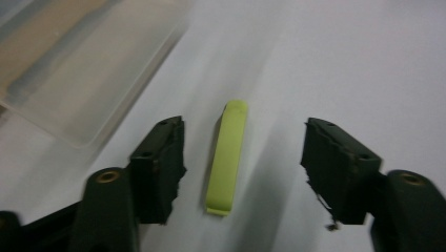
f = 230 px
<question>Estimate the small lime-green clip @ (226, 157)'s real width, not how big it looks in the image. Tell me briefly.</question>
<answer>Width-wise, the small lime-green clip @ (226, 157) comes in at 1.4 cm.</answer>
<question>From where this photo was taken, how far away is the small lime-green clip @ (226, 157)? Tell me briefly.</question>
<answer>The range from the camera to the small lime-green clip @ (226, 157) is 11.4 cm.</answer>
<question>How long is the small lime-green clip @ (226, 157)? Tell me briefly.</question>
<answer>End to end, the small lime-green clip @ (226, 157) spans about 6.3 cm.</answer>
